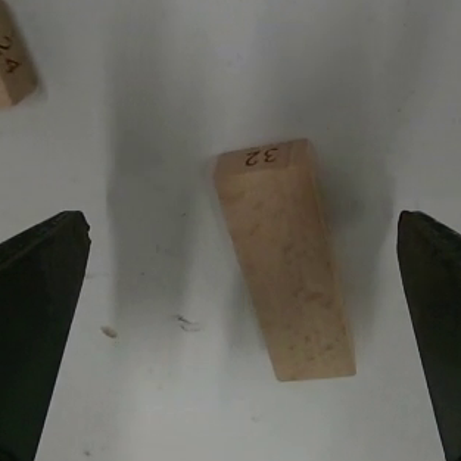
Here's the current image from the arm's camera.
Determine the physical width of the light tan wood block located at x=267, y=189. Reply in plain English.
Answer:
That'd be about 0.025 meters.
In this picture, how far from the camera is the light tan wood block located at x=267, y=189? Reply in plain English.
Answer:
About 0.143 meters.
